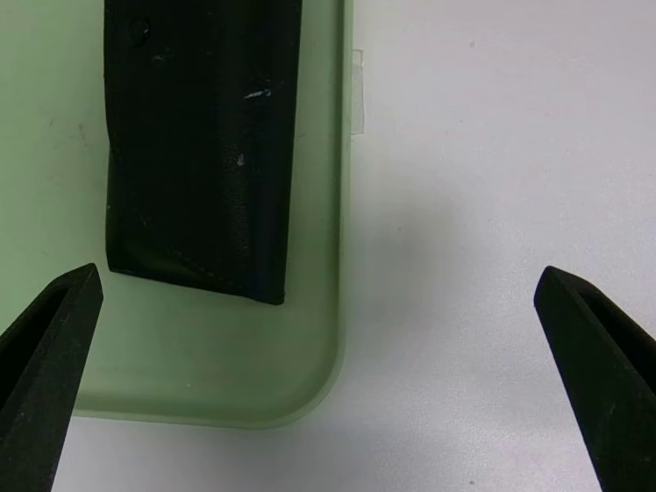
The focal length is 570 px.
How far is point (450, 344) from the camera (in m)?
0.21
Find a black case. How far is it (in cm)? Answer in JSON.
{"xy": [198, 45], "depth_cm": 17.9}
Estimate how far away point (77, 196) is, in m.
0.23
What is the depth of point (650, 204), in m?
0.19
